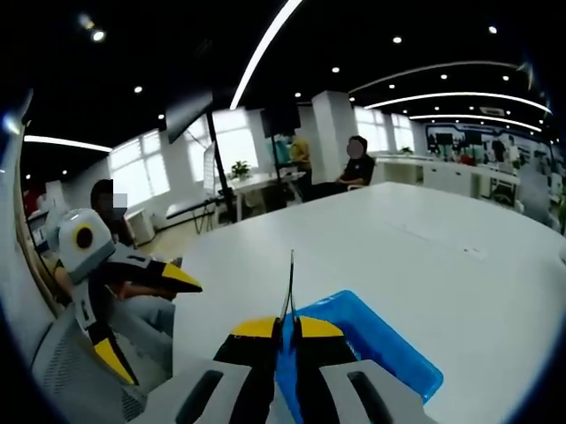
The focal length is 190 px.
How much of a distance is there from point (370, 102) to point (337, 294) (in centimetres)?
588.7

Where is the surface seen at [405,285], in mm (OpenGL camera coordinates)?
(203, -100, -260)

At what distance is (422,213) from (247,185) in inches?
72.86

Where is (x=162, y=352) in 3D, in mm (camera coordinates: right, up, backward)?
(-188, -192, -188)

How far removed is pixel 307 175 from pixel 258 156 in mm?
2148

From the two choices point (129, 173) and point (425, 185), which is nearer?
point (425, 185)

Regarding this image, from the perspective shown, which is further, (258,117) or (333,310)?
(258,117)

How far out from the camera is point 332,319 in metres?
0.219

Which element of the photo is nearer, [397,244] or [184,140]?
[397,244]

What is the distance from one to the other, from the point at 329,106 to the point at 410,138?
13.356 ft

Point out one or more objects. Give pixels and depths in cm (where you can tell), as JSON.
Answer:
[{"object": "tweezers", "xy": [289, 283]}, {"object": "container", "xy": [380, 349], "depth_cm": 15.5}]

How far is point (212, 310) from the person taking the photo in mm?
290

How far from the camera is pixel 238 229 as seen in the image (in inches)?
26.59

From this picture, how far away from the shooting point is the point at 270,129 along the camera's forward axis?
66.56 inches

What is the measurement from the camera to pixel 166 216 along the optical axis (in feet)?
2.252

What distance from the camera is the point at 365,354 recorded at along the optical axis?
0.166 meters

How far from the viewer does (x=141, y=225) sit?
3.115 meters

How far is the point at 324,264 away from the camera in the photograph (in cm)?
37.6
